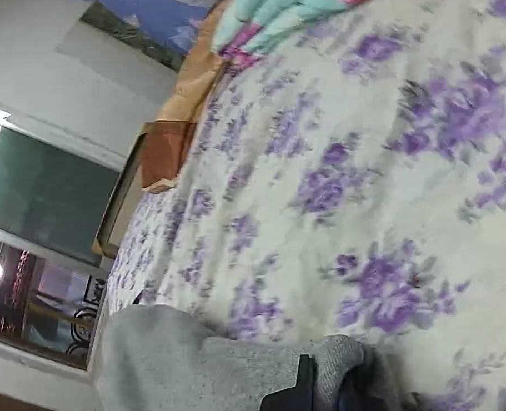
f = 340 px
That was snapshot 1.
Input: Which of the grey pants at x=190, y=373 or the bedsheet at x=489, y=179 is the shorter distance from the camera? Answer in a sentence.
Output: Of the grey pants at x=190, y=373 and the bedsheet at x=489, y=179, the one in front from the camera's view is the bedsheet.
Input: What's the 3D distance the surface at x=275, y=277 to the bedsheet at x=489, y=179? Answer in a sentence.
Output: The Euclidean distance from the surface at x=275, y=277 to the bedsheet at x=489, y=179 measures 13.8 cm.
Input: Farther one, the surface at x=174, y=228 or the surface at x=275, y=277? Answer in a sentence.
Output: Between the surface at x=174, y=228 and the surface at x=275, y=277, the greater distance from the camera belongs to the surface at x=174, y=228.
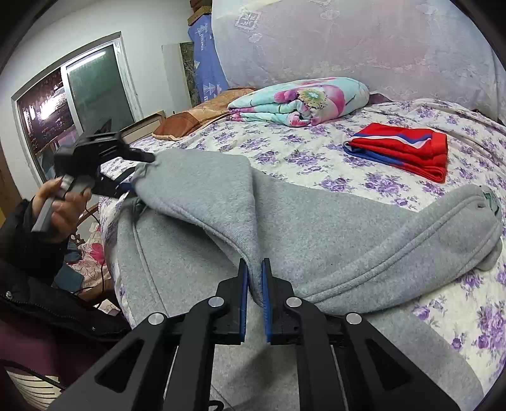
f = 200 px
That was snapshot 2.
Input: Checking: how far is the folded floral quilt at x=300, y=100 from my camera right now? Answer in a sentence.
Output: The camera sees the folded floral quilt at x=300, y=100 at a depth of 46.6 cm.
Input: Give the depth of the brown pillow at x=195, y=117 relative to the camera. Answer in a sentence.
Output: The distance between the lens and the brown pillow at x=195, y=117 is 72.2 cm.
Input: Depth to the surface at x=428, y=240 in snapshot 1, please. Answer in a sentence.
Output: The z-distance from the camera to the surface at x=428, y=240 in snapshot 1 is 13.3 cm.
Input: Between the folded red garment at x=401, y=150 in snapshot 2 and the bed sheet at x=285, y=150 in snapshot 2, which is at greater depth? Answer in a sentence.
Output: Seen from the camera, of the folded red garment at x=401, y=150 in snapshot 2 and the bed sheet at x=285, y=150 in snapshot 2 the further one is the bed sheet.
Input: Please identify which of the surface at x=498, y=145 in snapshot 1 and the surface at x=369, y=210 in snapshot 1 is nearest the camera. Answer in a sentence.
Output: Between the surface at x=498, y=145 in snapshot 1 and the surface at x=369, y=210 in snapshot 1, the one more in the foreground is the surface at x=498, y=145 in snapshot 1.
